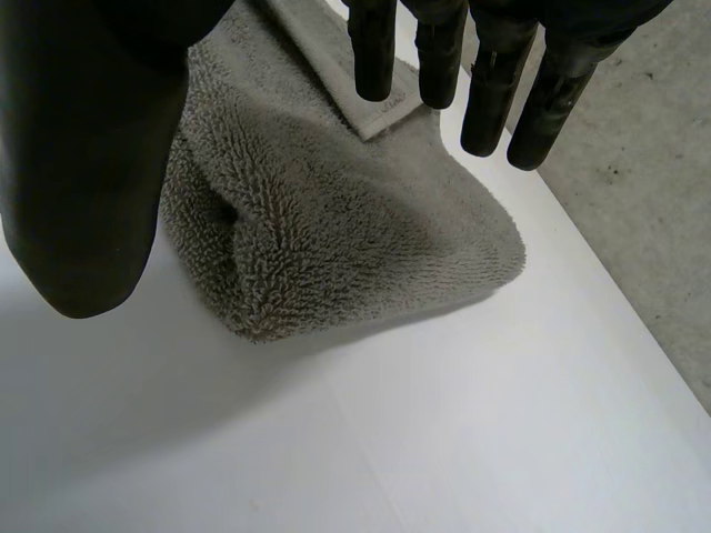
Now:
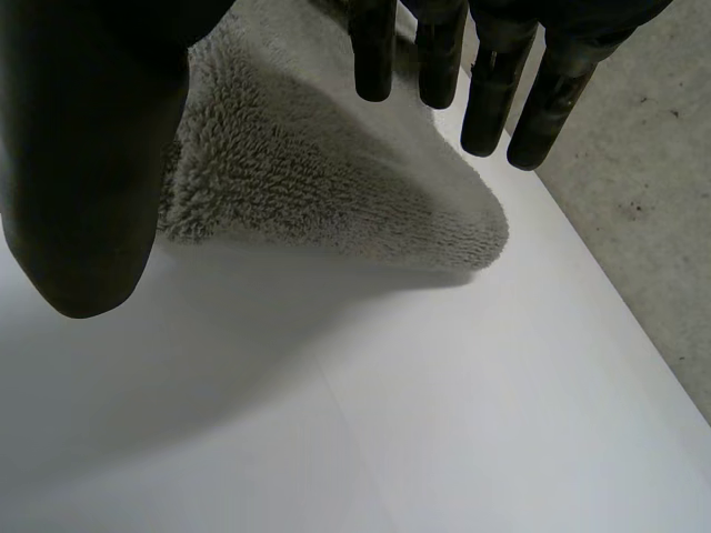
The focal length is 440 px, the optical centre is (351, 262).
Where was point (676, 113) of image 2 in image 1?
[650, 75]
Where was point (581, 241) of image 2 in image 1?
[560, 206]
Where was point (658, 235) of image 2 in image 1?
[634, 198]
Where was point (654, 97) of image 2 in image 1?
[629, 58]
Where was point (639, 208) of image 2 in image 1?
[616, 171]
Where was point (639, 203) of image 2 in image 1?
[616, 167]
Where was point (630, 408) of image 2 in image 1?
[605, 362]
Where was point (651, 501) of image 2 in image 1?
[623, 446]
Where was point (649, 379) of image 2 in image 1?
[625, 337]
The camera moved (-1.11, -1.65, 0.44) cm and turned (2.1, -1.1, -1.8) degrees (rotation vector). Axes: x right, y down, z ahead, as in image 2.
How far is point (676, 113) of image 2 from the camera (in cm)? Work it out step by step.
Match in image 1: (650, 75)
Lens distortion: small
Corrected for the turn = (650, 75) rotated by (-2.1, 1.1, 1.8) degrees = (664, 101)
Shift in x = 664 - 676 = -12 px
Pixels from centre = 664 - 351 = 313 px
Depth = (focal length × move right - pixels from centre × move ahead) / shift = (440 × (-1.11) - 313 × 0.44) / (-12) = (-488.4 - 137.72) / (-12) = -626.12 / (-12) = 52.2 cm
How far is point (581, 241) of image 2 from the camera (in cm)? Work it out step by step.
Match in image 1: (560, 206)
Lens distortion: small
Corrected for the turn = (560, 206) rotated by (-2.1, 1.1, 1.8) degrees = (571, 229)
Shift in y = 229 - 241 = -12 px
Pixels from centre = 229 - 262 = -33 px
Depth = (focal length × move down - pixels from centre × move ahead) / shift = (440 × (-1.65) - (-33) × 0.44) / (-12) = (-726 - (-14.52)) / (-12) = -711.48 / (-12) = 59.3 cm
